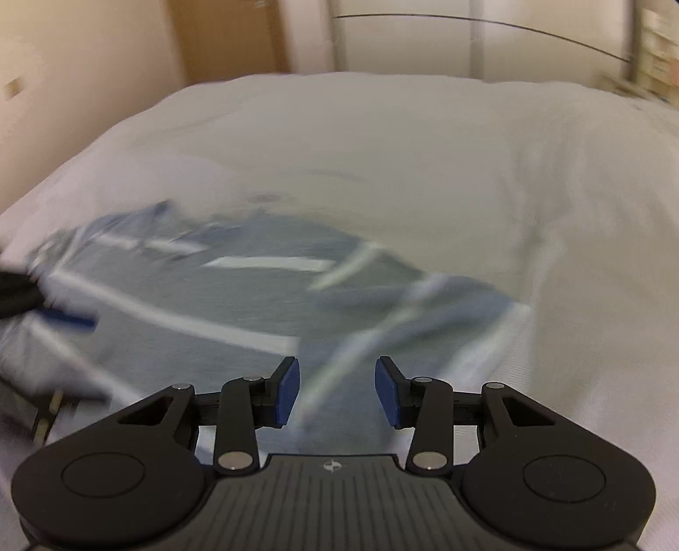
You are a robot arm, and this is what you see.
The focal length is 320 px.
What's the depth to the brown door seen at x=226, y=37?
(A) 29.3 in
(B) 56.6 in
(B) 56.6 in

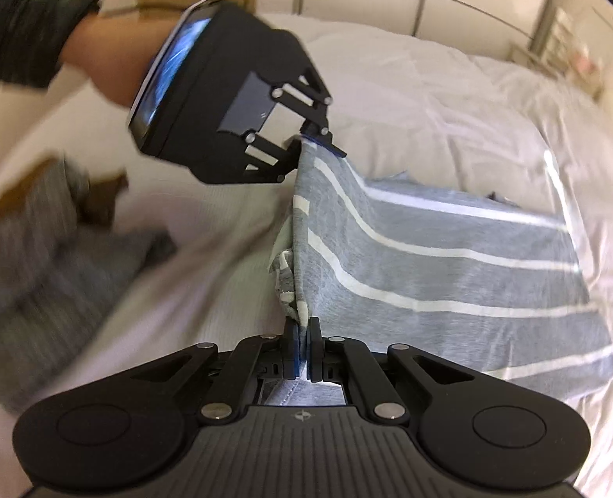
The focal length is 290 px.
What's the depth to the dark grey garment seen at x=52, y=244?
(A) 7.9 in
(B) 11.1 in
(A) 7.9 in

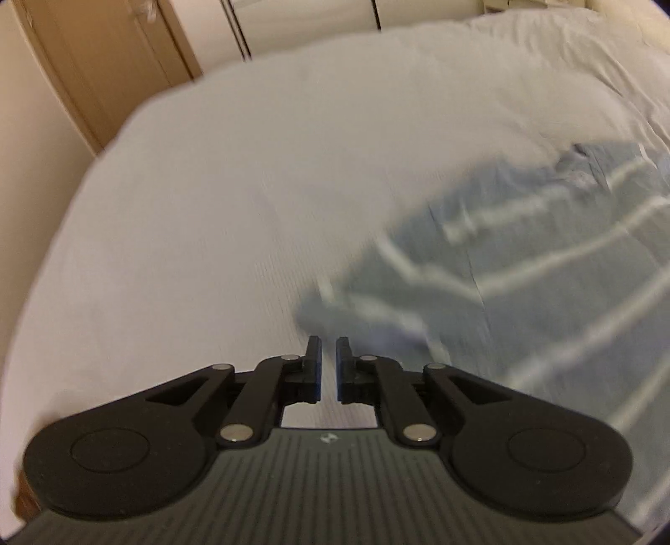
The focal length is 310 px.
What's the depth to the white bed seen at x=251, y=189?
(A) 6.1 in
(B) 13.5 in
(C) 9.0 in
(B) 13.5 in

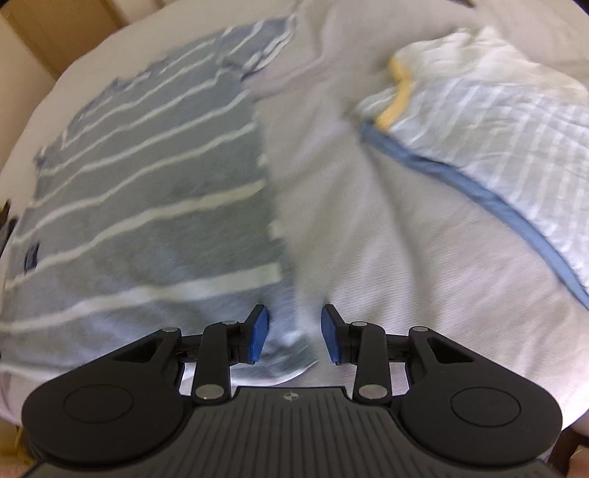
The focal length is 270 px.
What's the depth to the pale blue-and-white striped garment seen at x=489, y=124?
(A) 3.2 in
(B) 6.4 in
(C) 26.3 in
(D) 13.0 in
(B) 6.4 in

